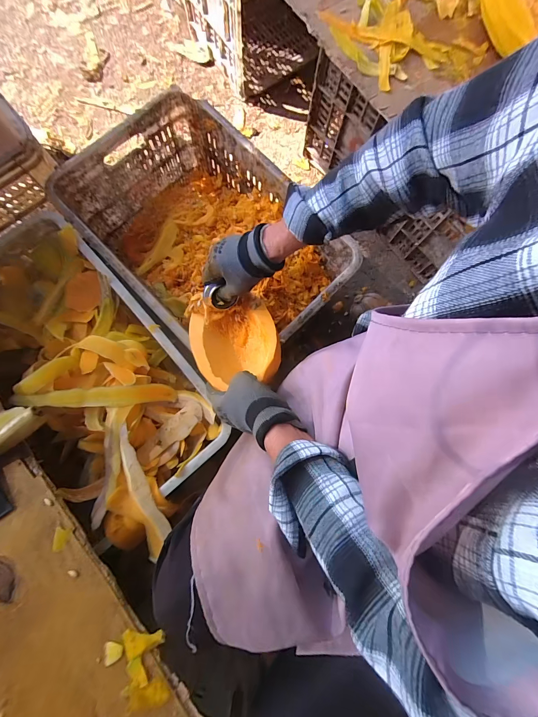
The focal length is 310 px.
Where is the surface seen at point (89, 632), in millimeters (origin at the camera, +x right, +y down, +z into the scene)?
(-219, 334, 379)

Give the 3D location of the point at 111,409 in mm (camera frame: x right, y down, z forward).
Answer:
(-248, 81, 491)

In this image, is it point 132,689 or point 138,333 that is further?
point 138,333

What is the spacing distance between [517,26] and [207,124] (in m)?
0.534

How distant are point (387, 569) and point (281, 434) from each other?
0.494 ft

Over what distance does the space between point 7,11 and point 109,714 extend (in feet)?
5.439

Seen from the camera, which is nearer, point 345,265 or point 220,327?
point 220,327

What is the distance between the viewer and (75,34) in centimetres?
92.6

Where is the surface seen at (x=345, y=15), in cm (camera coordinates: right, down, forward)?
(13.3, -59.1, 53.6)

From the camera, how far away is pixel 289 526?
309 mm

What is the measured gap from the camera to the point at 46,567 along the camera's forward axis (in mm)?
391

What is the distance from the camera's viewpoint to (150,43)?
3.001ft

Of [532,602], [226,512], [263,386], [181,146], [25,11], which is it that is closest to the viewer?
[532,602]

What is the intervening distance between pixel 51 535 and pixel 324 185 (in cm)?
54.9

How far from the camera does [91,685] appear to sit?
0.369 meters

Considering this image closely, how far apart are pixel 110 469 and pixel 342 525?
1.259 feet

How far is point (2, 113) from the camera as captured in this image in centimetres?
53.3

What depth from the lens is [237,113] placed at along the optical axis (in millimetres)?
876

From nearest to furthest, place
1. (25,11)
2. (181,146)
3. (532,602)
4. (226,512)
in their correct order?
(532,602), (226,512), (181,146), (25,11)

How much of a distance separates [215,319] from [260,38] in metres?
0.946

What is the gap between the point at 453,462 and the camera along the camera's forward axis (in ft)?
0.580

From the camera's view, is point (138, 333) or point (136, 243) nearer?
point (138, 333)

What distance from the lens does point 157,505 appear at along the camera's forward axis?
453 millimetres
